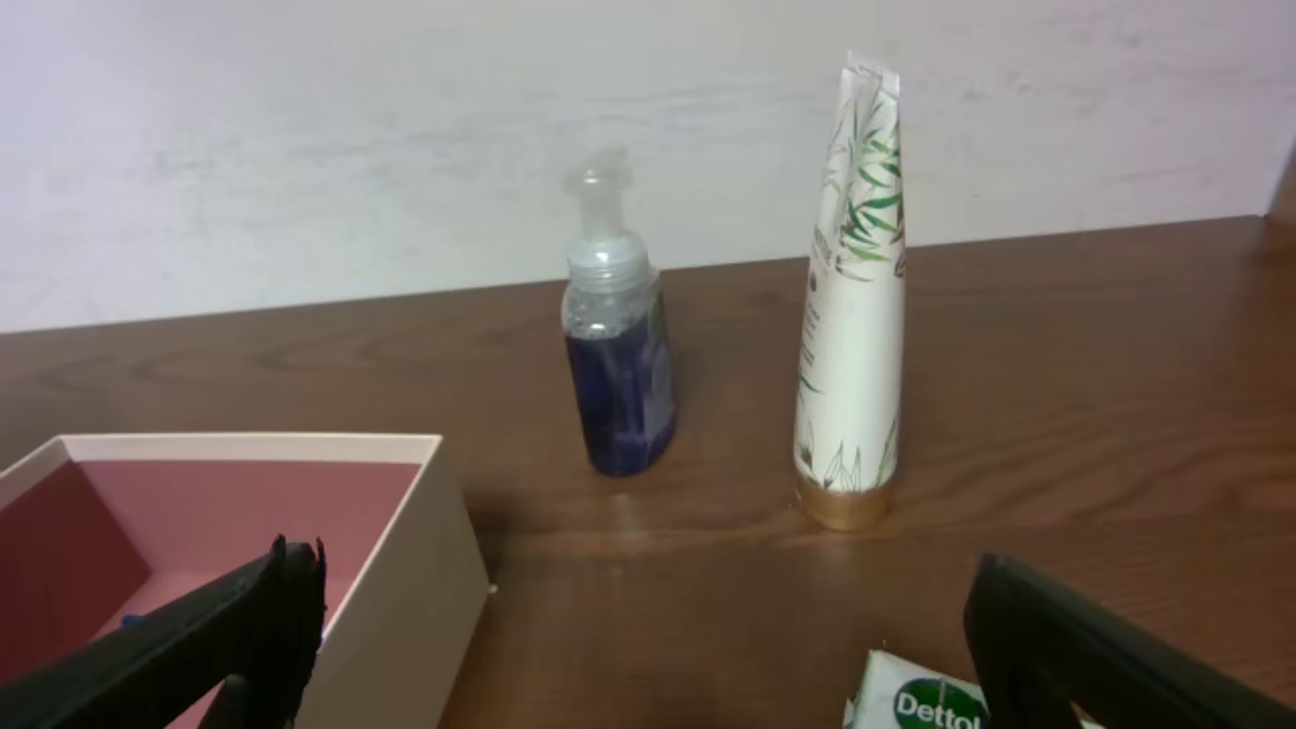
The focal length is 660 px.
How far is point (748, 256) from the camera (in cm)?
59.2
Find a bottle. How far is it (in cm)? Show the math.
Location: (614, 312)
Edges: (564, 320), (662, 306)
Span in the image = √((662 - 564)² + (320 - 306)²) = 99 px
Physical span ≈ 5.3 cm
Depth = focal length × physical span / span in the image = 660 × 5.3 / 99 = 35.3 cm
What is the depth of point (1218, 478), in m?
0.323
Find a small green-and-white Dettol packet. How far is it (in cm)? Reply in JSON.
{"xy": [912, 697], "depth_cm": 21.6}
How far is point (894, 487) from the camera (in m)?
0.343
